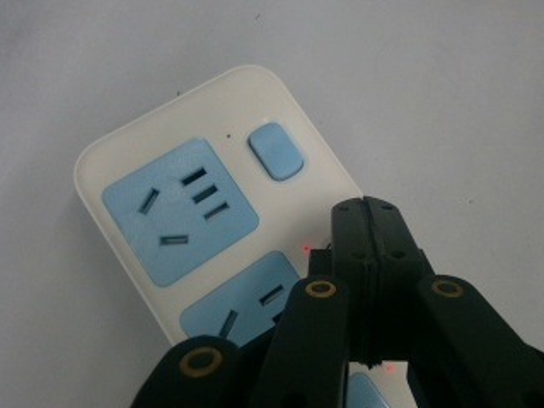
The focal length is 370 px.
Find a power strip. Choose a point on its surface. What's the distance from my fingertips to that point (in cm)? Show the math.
Where the fingertips would meet: pixel (359, 229), depth ≈ 11.4 cm
Power strip: pixel (214, 183), depth ≈ 11.2 cm
Ahead = object depth − fingertip depth = 11.2 − 11.4 = -0.2 cm
Right of the fingertips ≈ -4.4 cm
Down from the fingertips ≈ -1.4 cm
Straight-line distance = √(ahead² + right² + down²) = √((-0.2)² + (-4.4)² + (-1.4)²) = 4.6 cm
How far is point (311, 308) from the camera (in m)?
0.063
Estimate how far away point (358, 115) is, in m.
0.155
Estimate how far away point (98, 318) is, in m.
0.127
